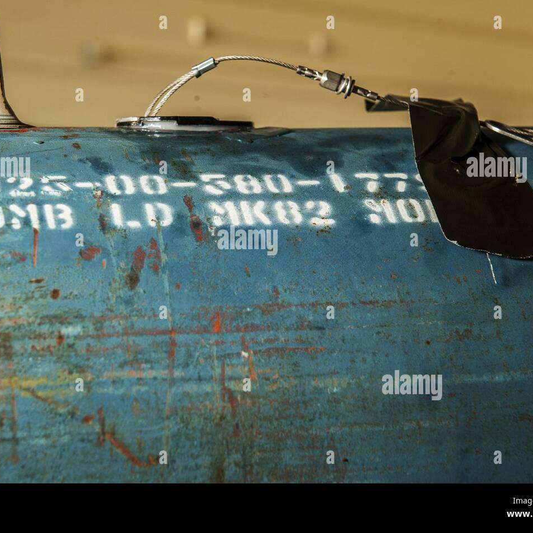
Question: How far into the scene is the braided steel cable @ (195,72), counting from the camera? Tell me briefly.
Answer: The camera is separated from the braided steel cable @ (195,72) by 70.9 cm.

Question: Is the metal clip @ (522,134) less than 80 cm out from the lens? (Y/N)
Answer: Y

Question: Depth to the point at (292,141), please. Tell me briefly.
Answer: Relative to the camera, the point at (292,141) sits at a depth of 66.8 cm.

